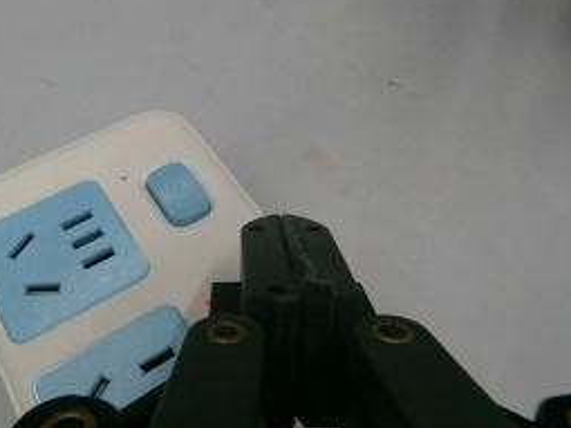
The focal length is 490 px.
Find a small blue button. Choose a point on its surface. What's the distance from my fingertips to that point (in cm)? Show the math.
Where the fingertips would meet: pixel (287, 288), depth ≈ 11.4 cm
Small blue button: pixel (178, 193), depth ≈ 12.1 cm
Forward = object depth - fingertip depth = 12.1 - 11.4 = 0.7 cm
Right of the fingertips ≈ -2.7 cm
Down from the fingertips ≈ -2.3 cm
Straight-line distance = sqrt(forward^2 + right^2 + down^2) = sqrt(0.7^2 + (-2.7)^2 + (-2.3)^2) = 3.6 cm
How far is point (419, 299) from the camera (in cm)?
13.9
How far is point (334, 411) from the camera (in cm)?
8.0
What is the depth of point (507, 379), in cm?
12.9
